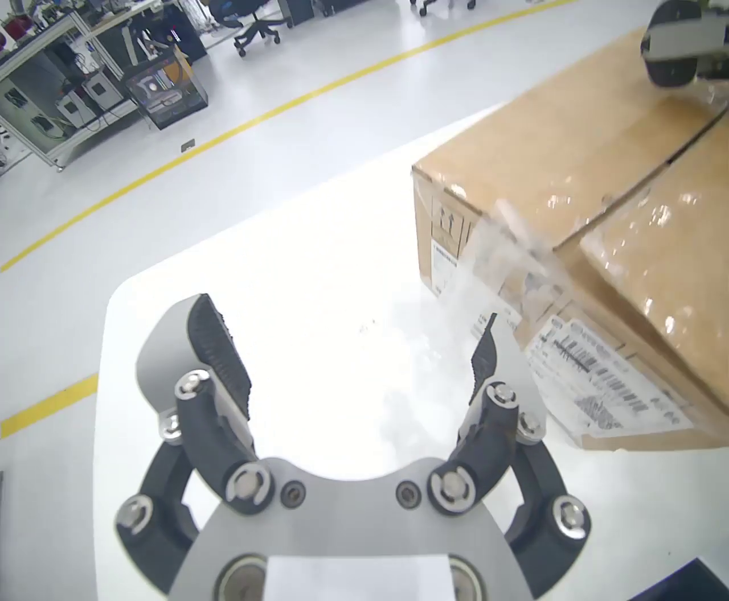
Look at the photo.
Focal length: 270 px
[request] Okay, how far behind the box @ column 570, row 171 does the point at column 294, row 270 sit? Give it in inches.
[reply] Around 8.8 in.
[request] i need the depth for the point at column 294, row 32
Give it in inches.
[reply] Around 98.9 in.
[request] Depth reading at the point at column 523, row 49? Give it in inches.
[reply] Around 63.9 in.
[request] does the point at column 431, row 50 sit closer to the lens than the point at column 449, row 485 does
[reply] No.
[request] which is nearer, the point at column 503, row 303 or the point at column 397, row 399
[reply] The point at column 503, row 303.
